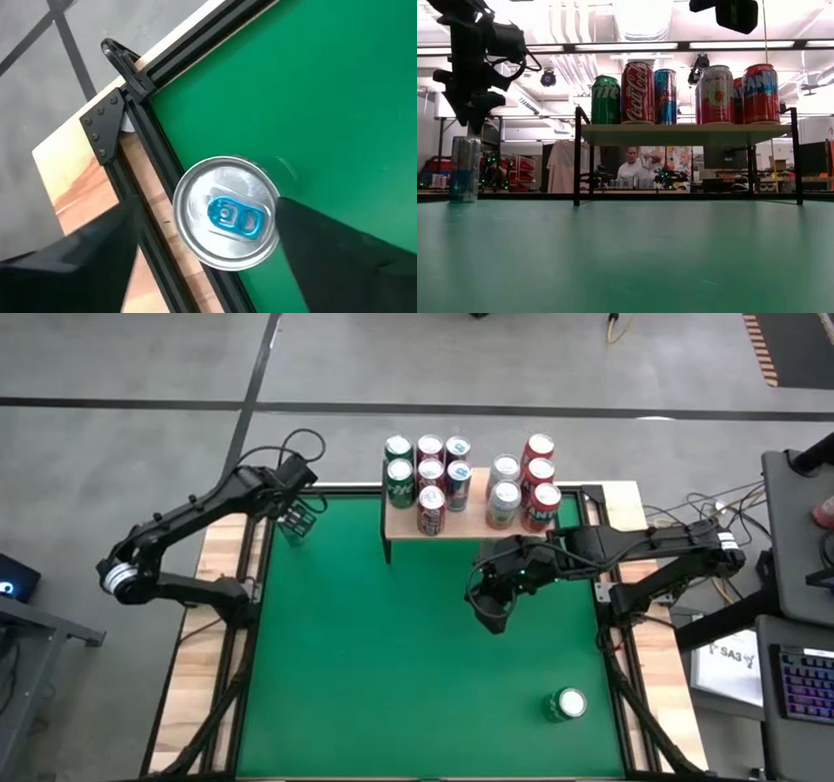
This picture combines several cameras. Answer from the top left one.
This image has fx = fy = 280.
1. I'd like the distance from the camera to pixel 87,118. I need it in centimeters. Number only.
28.9
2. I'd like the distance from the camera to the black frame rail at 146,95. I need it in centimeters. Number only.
26.8
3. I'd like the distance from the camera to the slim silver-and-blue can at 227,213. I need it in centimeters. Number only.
12.6
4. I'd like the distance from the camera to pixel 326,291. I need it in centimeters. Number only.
7.6
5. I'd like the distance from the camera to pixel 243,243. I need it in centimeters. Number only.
12.3
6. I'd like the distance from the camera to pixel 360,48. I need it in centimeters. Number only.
22.9
